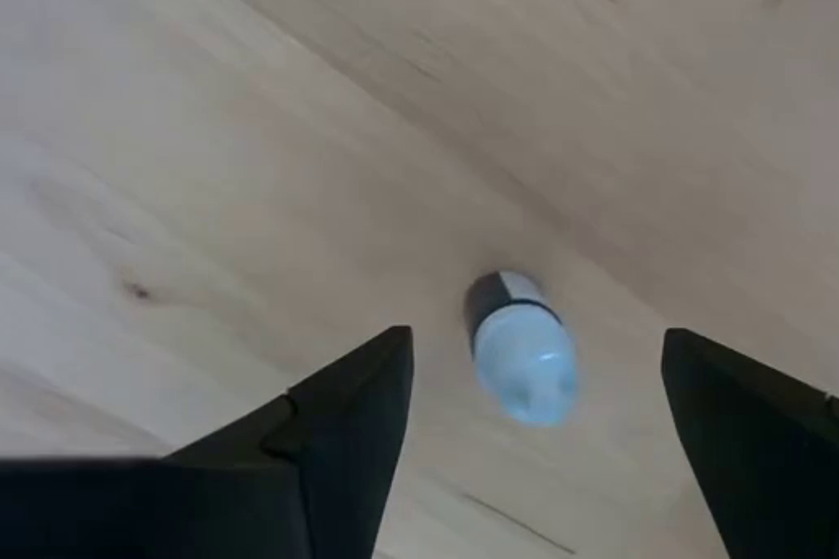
Question: Is the small bottle positioned less than 0.0085 m from the arm's fingertips?
Answer: nope

